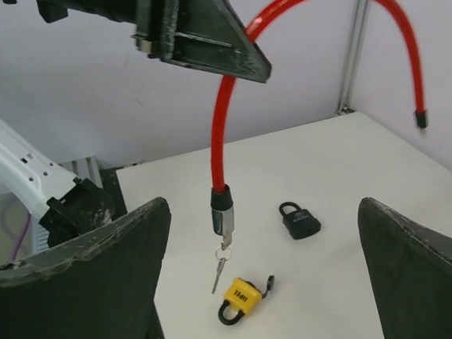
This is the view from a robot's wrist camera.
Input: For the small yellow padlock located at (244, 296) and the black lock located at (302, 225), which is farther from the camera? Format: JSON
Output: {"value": "black lock"}
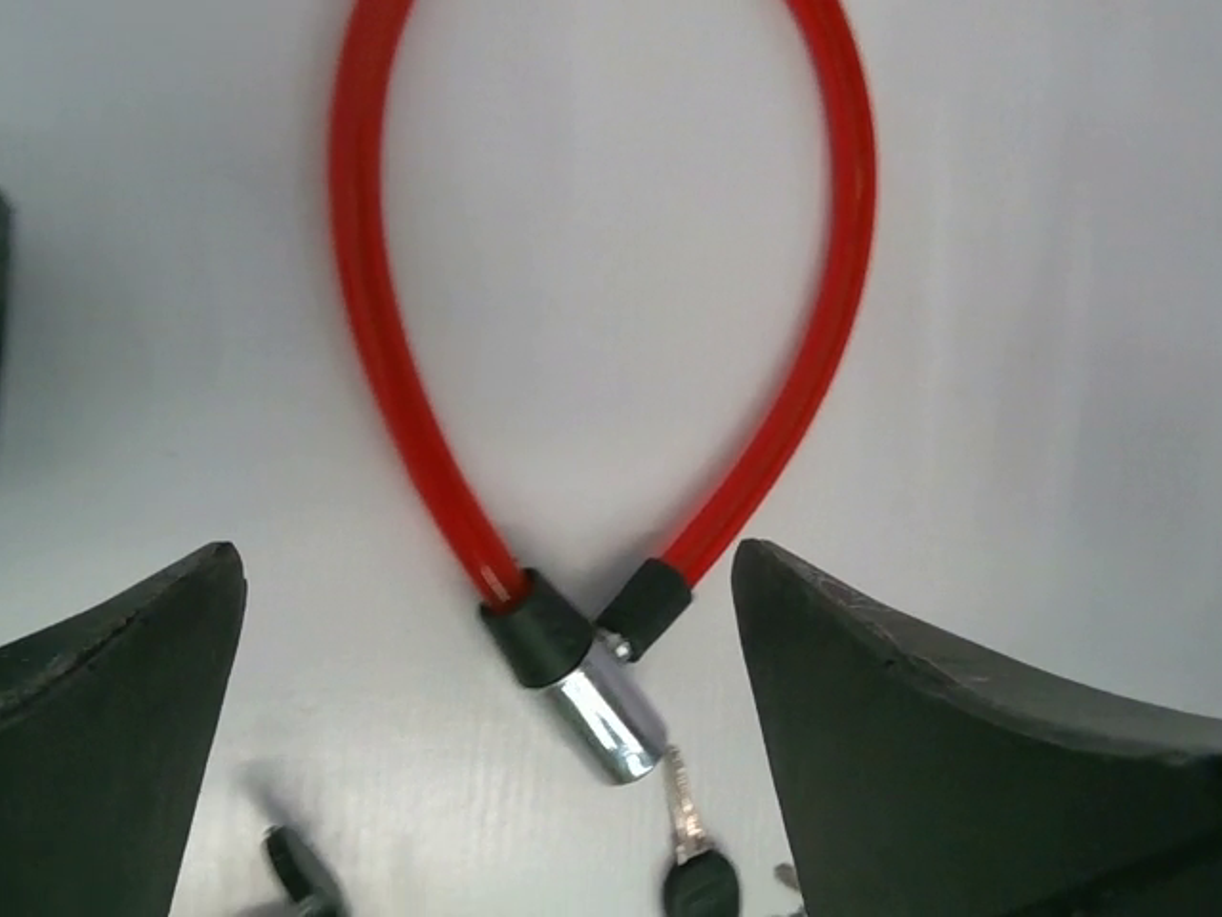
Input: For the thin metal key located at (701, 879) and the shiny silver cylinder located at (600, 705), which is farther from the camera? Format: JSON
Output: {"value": "thin metal key"}
